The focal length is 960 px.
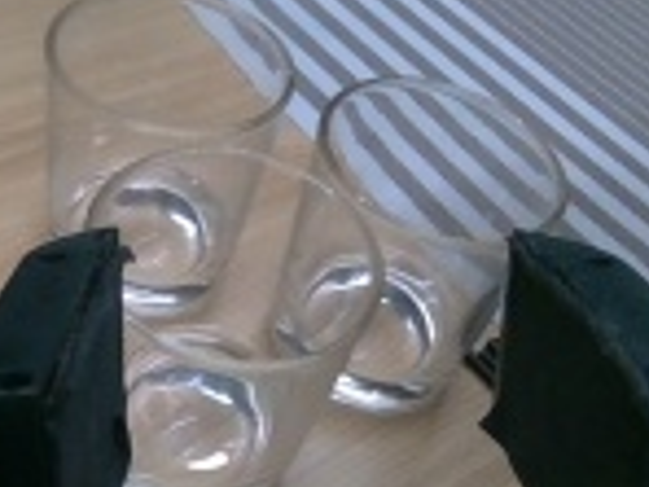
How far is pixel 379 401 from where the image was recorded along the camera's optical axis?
1.007ft

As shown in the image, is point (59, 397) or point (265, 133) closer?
point (59, 397)

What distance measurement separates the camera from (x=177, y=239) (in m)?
0.28

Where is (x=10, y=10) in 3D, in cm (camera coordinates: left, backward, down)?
(14.0, -41.3, -10.4)

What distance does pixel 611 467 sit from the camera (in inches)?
3.15

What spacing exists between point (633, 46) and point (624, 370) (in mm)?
487

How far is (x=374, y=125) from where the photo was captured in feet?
0.99

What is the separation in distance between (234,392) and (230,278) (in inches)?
3.77

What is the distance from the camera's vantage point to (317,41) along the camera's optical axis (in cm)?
45.6

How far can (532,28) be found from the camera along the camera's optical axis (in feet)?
1.69

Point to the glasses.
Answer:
(225, 274)

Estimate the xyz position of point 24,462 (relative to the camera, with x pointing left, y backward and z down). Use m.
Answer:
(0.023, -0.069, 0.016)

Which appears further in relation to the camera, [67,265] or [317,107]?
[317,107]

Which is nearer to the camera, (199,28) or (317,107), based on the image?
(199,28)

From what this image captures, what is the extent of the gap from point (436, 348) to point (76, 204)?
0.388 ft

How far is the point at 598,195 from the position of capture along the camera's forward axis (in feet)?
1.40

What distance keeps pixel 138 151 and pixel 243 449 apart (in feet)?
0.28

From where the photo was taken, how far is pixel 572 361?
8.7cm
